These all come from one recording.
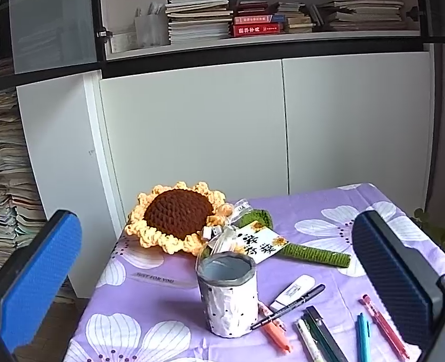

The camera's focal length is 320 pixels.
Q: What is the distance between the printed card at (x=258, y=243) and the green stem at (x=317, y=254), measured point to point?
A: 9.9 centimetres or so.
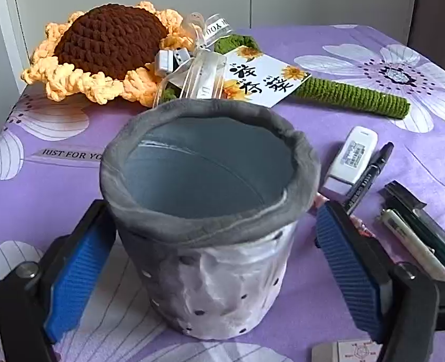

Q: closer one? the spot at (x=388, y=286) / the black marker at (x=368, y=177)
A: Looks like the spot at (x=388, y=286).
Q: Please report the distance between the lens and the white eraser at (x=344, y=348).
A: It's roughly 13.5 centimetres from the lens.
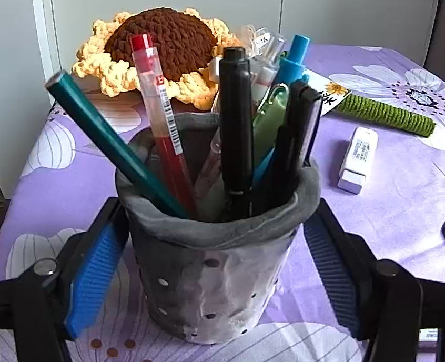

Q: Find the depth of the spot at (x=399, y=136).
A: Maybe 30.8 centimetres.
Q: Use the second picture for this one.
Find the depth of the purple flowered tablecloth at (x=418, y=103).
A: Roughly 31.3 centimetres.
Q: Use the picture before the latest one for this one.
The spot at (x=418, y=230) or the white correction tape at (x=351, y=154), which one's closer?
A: The spot at (x=418, y=230) is closer.
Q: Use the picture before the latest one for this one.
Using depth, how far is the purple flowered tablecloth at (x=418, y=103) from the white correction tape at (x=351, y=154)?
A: About 16.6 centimetres apart.
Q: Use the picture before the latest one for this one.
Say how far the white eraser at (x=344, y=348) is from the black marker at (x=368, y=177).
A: Roughly 12.3 centimetres.
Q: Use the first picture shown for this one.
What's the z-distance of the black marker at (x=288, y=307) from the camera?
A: Looks like 41.0 centimetres.
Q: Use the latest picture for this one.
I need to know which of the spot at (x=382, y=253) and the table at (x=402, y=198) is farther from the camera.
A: I think the table at (x=402, y=198).
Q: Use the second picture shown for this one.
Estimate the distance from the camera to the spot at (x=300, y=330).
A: The spot at (x=300, y=330) sits about 15.3 centimetres away.
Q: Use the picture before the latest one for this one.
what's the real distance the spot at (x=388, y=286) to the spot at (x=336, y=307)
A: Somewhere around 10.2 centimetres.
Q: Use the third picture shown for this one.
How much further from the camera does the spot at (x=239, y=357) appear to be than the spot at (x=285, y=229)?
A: The spot at (x=239, y=357) is farther by 5.2 centimetres.
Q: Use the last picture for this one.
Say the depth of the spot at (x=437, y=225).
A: About 21.3 centimetres from the camera.
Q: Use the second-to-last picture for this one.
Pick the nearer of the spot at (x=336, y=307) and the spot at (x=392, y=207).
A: Closer: the spot at (x=336, y=307)
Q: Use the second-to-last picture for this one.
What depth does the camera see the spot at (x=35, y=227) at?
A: Looks like 19.6 centimetres.
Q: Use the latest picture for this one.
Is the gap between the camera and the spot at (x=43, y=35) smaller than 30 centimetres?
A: No.
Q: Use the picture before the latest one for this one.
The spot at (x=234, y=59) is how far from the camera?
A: 31.0 centimetres, roughly.
